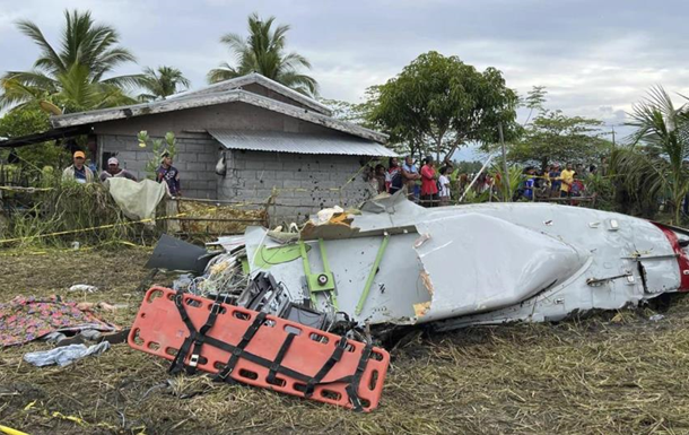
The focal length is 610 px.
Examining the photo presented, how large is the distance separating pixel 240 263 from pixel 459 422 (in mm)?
2815

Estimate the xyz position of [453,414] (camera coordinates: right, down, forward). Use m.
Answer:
(0.65, 1.17, 3.61)

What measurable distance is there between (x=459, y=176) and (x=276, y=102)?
5877 mm

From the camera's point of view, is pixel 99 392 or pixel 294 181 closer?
pixel 99 392

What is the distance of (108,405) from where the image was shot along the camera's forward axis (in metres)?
3.67

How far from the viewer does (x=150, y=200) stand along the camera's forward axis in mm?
10492

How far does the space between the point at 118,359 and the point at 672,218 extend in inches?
389

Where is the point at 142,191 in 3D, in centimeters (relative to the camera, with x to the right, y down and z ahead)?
(-346, -45, 1042)

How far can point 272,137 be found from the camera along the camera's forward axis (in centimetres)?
1405

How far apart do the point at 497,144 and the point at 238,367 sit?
21242mm

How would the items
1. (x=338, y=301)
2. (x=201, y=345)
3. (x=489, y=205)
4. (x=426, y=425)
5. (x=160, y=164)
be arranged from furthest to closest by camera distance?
(x=160, y=164)
(x=489, y=205)
(x=338, y=301)
(x=201, y=345)
(x=426, y=425)

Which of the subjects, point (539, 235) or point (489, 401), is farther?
point (539, 235)

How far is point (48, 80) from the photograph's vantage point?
2664 cm

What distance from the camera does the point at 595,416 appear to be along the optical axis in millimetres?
3555

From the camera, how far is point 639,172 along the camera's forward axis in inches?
444

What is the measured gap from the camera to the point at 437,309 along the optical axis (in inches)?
187

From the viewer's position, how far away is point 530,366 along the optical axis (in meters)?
4.45

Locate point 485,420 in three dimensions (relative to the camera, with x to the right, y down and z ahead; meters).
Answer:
(0.81, 1.18, 3.52)

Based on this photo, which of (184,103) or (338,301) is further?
(184,103)

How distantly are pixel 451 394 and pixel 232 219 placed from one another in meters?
7.75

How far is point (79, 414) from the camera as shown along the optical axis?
3.52m

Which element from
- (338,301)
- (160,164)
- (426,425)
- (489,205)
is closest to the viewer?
(426,425)

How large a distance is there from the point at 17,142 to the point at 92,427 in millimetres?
12646
